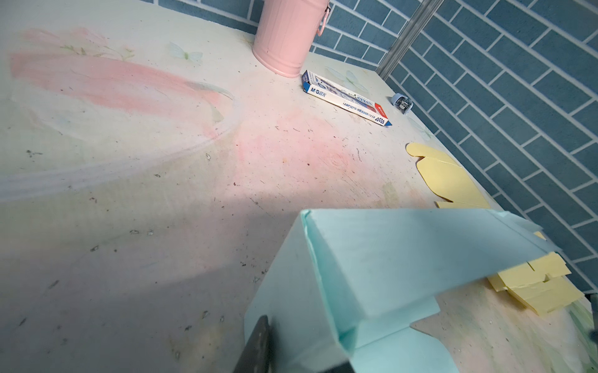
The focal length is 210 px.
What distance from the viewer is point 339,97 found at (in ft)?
1.255

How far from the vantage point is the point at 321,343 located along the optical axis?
6.0 cm

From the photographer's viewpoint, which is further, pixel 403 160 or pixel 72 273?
pixel 403 160

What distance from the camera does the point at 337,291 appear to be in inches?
2.42

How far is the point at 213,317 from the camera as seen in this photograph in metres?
0.136

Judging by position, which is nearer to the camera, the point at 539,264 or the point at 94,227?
the point at 94,227

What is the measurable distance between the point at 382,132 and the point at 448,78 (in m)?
0.367

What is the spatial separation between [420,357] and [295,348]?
0.590ft

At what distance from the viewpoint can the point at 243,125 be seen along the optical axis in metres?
0.251

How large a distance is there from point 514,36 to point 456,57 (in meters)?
0.108

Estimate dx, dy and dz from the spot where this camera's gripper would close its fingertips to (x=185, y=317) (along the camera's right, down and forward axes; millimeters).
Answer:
(-65, 15, 36)

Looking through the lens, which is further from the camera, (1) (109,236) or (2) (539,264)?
(2) (539,264)

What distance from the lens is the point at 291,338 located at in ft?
0.244

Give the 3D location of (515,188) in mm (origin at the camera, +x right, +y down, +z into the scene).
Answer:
(564, -37, 527)

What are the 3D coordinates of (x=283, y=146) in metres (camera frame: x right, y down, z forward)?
(-0.009, -0.066, 0.262)

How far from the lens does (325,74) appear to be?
46.1 centimetres

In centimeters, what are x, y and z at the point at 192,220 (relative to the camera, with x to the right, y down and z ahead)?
(-7.7, 1.2, 16.4)

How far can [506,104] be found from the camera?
51.4 centimetres

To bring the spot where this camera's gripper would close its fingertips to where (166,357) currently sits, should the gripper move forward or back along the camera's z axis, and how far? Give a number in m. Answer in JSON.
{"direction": "forward", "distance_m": 0.022}

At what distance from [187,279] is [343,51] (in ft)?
2.182

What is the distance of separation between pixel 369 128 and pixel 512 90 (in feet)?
1.337

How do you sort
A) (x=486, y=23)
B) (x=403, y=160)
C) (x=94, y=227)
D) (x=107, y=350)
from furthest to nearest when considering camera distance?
(x=486, y=23) > (x=403, y=160) > (x=94, y=227) > (x=107, y=350)

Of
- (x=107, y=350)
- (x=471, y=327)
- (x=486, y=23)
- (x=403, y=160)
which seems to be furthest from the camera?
(x=486, y=23)

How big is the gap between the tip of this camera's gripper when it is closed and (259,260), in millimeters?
80

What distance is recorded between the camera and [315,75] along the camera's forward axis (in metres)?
0.390

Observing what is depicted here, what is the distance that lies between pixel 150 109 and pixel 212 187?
4.02 inches

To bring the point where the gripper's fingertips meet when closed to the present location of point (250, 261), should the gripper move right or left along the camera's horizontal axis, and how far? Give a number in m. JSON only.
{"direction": "left", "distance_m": 0.031}
